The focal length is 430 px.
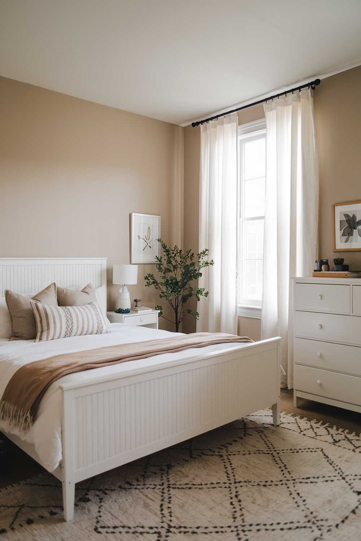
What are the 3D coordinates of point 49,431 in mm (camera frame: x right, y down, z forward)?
(-608, 747, 1998)

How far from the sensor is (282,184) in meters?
4.07

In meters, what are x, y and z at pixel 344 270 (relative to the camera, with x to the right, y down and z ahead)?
(1.33, 0.00, 3.48)

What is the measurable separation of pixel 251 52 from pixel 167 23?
2.53ft

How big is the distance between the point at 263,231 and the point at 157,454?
2.58m

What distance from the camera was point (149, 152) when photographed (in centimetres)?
498

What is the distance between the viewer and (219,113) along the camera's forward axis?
4809mm

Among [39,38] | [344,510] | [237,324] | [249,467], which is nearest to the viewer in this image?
[344,510]

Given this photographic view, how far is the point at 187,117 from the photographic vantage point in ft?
16.3

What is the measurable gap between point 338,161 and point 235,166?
1.19m

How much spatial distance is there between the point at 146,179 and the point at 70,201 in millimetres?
1039

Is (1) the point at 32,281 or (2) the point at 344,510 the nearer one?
(2) the point at 344,510

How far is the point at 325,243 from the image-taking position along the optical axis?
151 inches

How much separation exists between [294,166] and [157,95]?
1.53 meters

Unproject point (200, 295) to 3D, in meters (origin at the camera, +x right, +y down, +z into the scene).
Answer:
(0.23, 0.29, 4.83)

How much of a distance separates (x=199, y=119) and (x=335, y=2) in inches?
95.3

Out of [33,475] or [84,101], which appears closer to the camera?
[33,475]

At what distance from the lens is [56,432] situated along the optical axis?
6.44ft

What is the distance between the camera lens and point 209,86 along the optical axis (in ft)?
13.3

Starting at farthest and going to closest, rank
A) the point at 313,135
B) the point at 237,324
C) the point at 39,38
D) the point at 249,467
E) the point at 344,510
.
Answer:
the point at 237,324, the point at 313,135, the point at 39,38, the point at 249,467, the point at 344,510

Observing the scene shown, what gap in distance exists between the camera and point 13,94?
12.7ft

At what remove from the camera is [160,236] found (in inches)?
201

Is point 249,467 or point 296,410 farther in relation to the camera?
point 296,410
